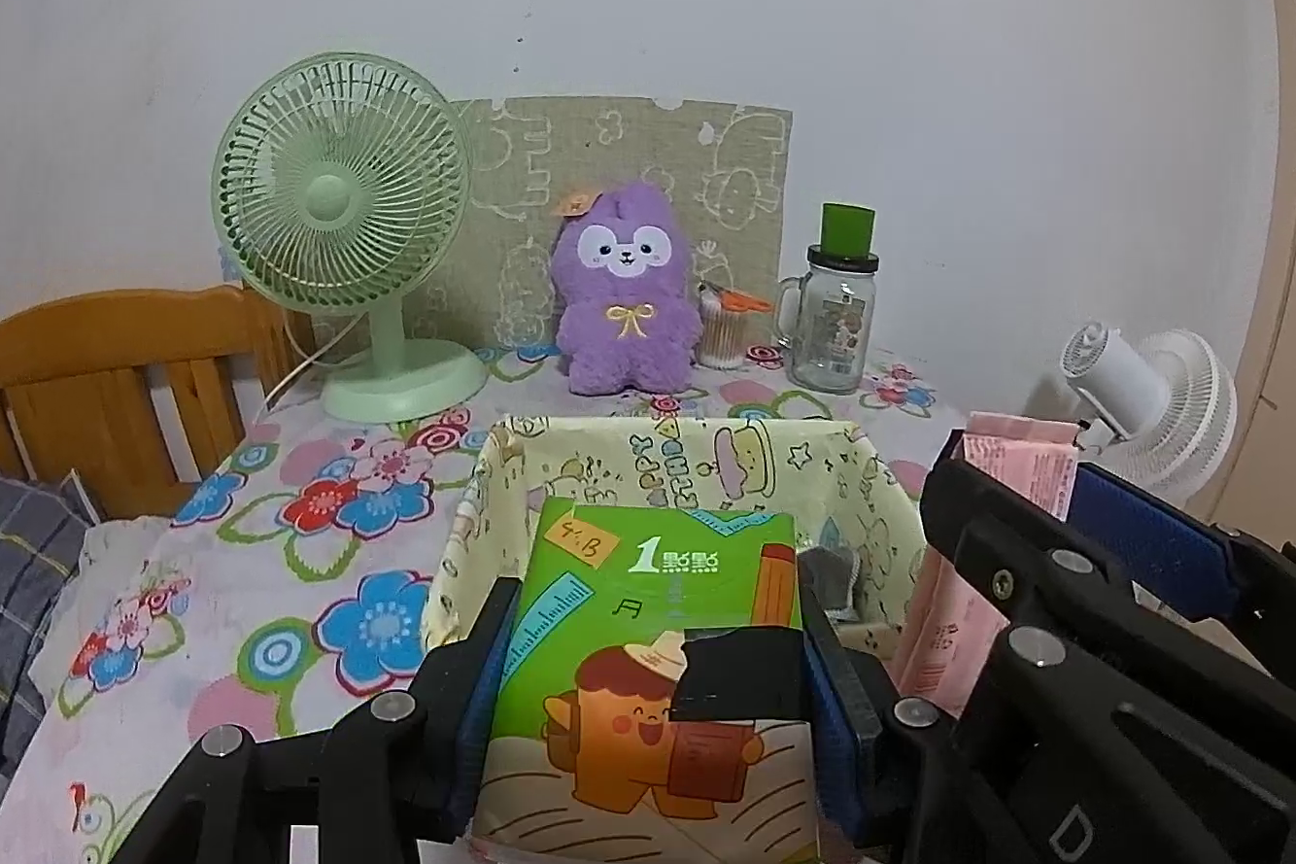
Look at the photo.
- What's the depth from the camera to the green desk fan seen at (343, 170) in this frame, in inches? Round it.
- 14 in.
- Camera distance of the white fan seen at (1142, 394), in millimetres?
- 578 mm.
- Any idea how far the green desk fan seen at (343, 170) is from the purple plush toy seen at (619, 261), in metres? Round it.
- 0.27 m.
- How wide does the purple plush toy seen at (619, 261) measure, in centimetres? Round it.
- 12 cm.
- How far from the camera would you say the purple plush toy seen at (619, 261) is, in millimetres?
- 544 mm.
